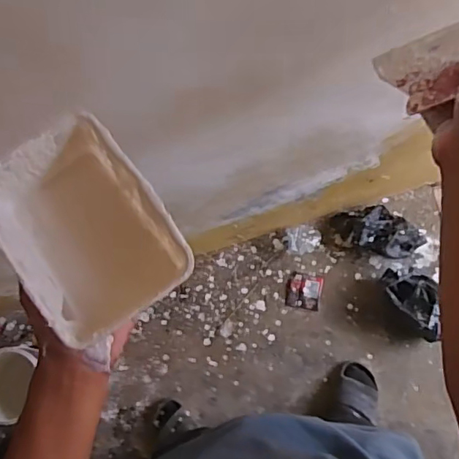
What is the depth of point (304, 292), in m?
1.41
